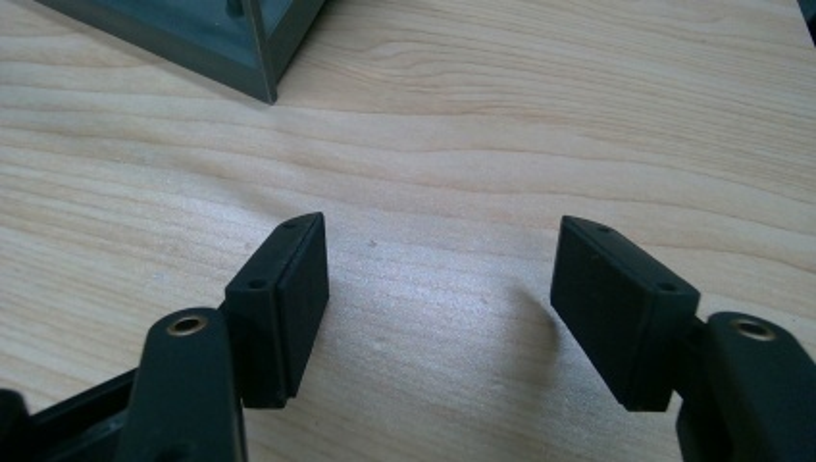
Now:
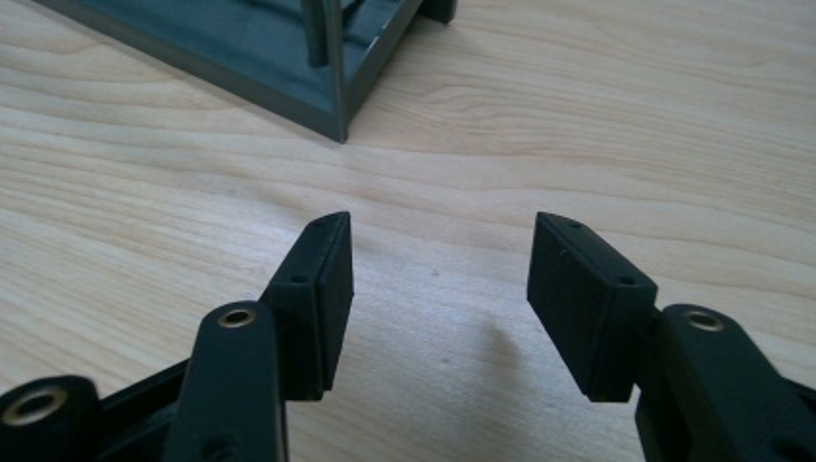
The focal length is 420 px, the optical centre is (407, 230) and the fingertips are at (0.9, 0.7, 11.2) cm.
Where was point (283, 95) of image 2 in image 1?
[202, 50]
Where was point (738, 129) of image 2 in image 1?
[694, 86]
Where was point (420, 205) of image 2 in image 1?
[357, 169]
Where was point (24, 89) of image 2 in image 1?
out of view
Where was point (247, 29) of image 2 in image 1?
out of view
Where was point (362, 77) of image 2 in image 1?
[289, 28]
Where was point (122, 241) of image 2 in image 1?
[4, 219]
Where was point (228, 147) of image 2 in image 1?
[138, 109]
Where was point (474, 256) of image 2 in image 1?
[415, 224]
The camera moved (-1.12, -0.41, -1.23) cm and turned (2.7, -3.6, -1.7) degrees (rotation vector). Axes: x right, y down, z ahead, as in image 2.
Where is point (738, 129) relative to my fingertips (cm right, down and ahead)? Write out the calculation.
Match in image 1: (694, 86)
Lens distortion: small
Without the rotation = (694, 86) rotated by (-2.7, 3.6, 1.7) degrees = (734, 111)
Disparity in y = 111 − 129 = -18 px
Pixels from centre = 111 − 230 = -119 px
Depth = (focal length × move down − pixels from centre × move ahead) / disparity = (420 × (-0.41) − (-119) × (-1.23)) / (-18) = (-172.2 − 146.37) / (-18) = -318.57 / (-18) = 17.7 cm
Right of the camera ≈ 14.1 cm
Down from the camera ≈ -4.3 cm
From the fingertips = (right, down, depth) − fingertips = (14.1, -4.3, 17.7) − (0.9, 0.7, 11.2) = (13.2, -5.0, 6.5) cm
If I closed now, would that point be between the fingertips? no
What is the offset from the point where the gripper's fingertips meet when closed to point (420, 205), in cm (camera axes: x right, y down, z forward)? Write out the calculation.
Match in image 1: (357, 169)
Lens distortion: small
Without the rotation = (357, 169) rotated by (-2.7, 3.6, 1.7) degrees = (385, 188)
Disparity in x = 385 − 420 = -35 px
Pixels from centre = 385 − 407 = -22 px
Depth = (focal length × move right − pixels from centre × move ahead) / disparity = (420 × (-1.12) − (-22) × (-1.23)) / (-35) = (-470.4 − 27.06) / (-35) = -497.46 / (-35) = 14.2 cm
Right of the camera = (x − centre x) × depth / focal length = (420 − 407) × 14.2 / 420 = 0.4 cm
Down from the camera = (y − centre y) × depth / focal length = (205 − 230) × 14.2 / 420 = -0.8 cm
From the fingertips = (right, down, depth) − fingertips = (0.4, -0.8, 14.2) − (0.9, 0.7, 11.2) = (-0.5, -1.5, 3.0) cm
If I closed now, would that point be between the fingertips? no
